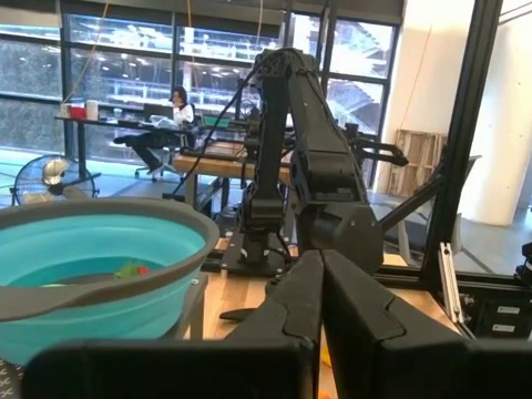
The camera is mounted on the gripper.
Tell me whether the bowl at (x=20, y=248) is left or right of the end effector. left
How far must you still advance to be level with the bowl at (x=20, y=248)? (in millimeters) Roughly is fine. 179 mm
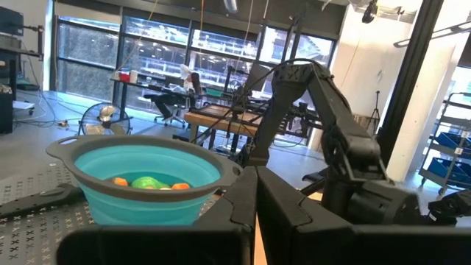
Tell me whether the perforated grey metal stand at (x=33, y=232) is left or right of the end effector. left
How far must you still advance to be level with the perforated grey metal stand? (in millimeters) Roughly is fine. 107 mm
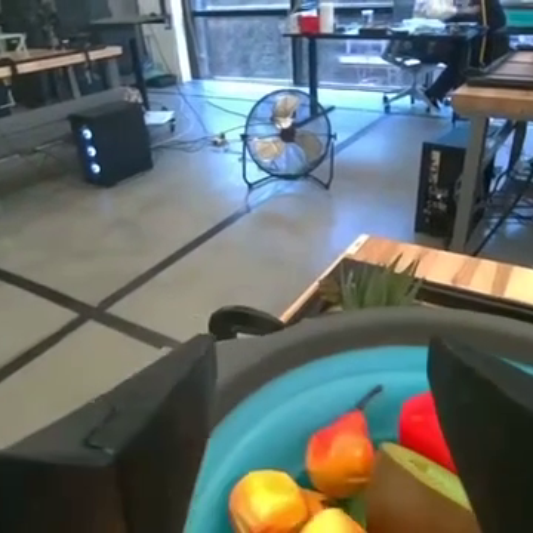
Tell me whether the small orange-yellow toy fruit at (x=265, y=501) is left or right of the end effector. left
How far must you still advance to be level with the small orange-yellow toy fruit at (x=265, y=501)? (in millimeters) Roughly is fine. 32 mm
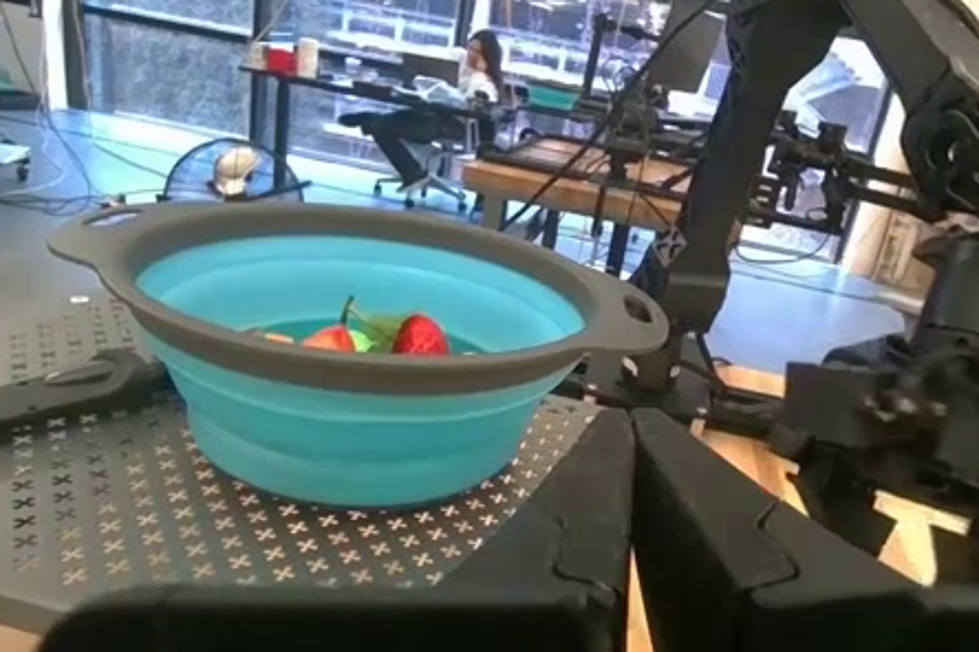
Tell me whether the red strawberry at (x=420, y=333) is left or right of the end effector. left
How far must you still advance to be level with the round blue collapsible bowl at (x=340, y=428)? (in millimeters) Roughly is fine. 108 mm
